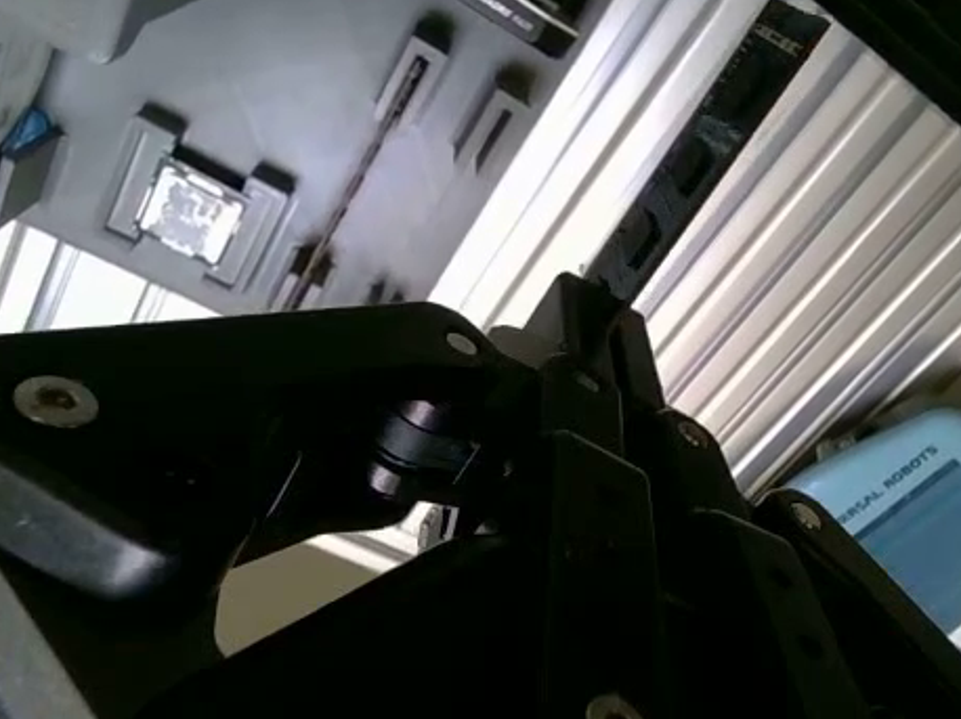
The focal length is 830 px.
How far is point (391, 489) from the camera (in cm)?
10.3
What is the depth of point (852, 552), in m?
0.113
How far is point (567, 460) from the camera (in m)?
0.093
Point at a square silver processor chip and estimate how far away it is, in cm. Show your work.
Location: (189, 210)
Endpoints: (150, 193), (233, 234)
Apparent span = sqrt((233 - 150)^2 + (234 - 193)^2) = 93 px
True span ≈ 3.5 cm
Distance = focal length * true span / apparent span = 830 * 3.5 / 93 = 31.2 cm
